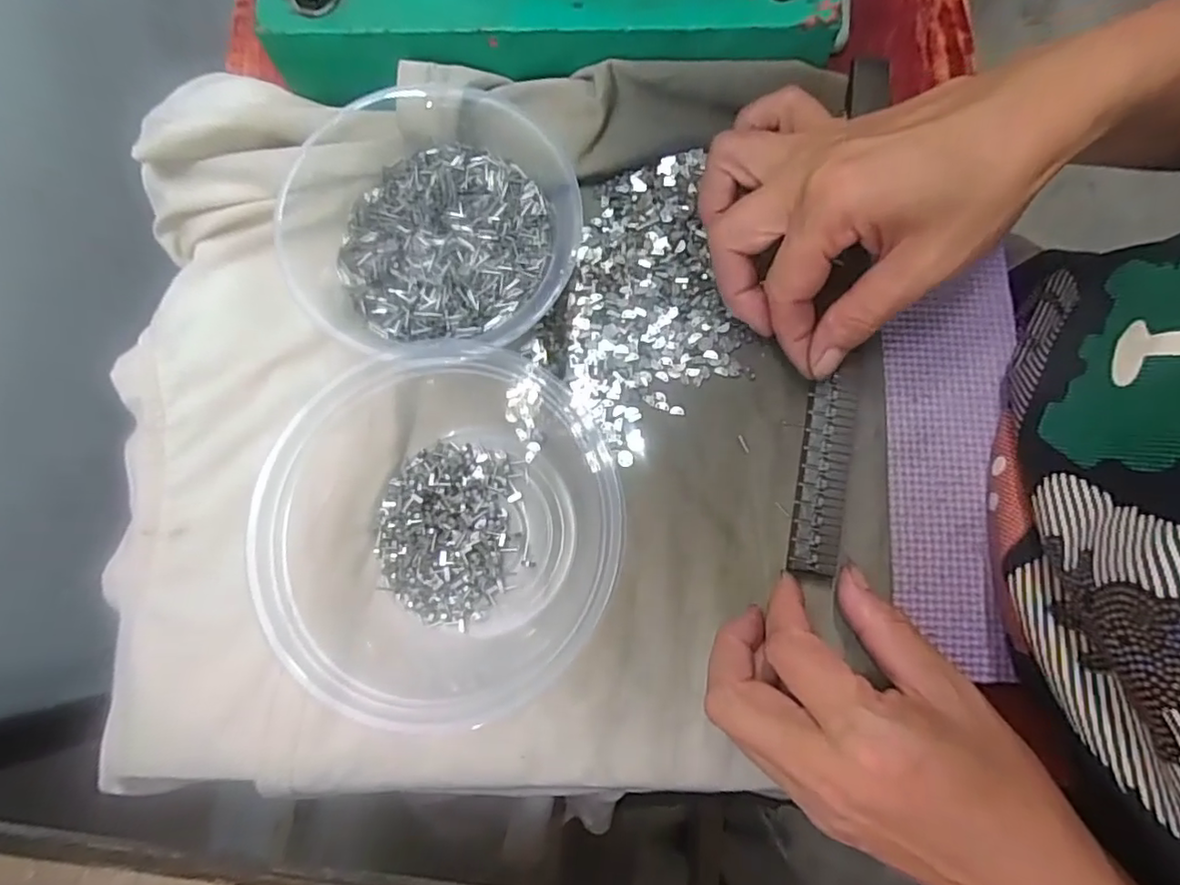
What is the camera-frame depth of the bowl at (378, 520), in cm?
24.5
